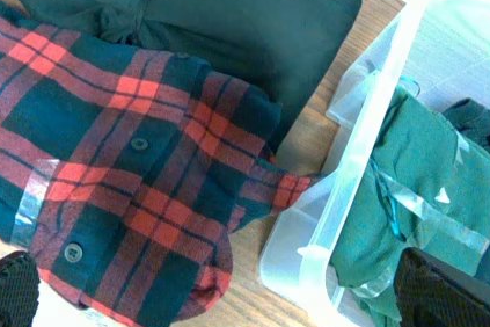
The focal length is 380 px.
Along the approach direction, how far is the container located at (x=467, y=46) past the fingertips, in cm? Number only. 24.8
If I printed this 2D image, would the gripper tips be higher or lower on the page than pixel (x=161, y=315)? Higher
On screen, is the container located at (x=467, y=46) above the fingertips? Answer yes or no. Yes
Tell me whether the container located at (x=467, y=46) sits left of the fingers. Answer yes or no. No
